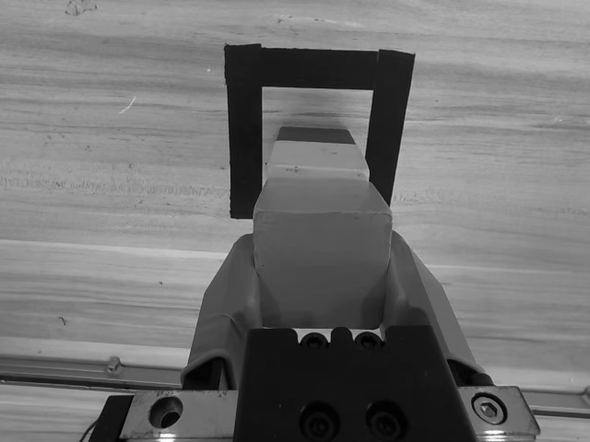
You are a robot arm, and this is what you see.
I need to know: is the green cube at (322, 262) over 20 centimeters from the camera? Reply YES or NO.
NO
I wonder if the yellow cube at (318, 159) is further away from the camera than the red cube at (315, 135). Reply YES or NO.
NO
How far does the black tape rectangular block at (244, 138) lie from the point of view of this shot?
21.7 centimeters
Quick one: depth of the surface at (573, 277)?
24.8 centimeters
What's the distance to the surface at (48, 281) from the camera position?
26.9 centimeters
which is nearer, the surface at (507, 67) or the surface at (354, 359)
The surface at (354, 359)
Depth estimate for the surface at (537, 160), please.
21.5 centimeters
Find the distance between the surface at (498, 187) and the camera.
22.3 centimeters
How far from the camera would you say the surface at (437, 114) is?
20.6 centimeters
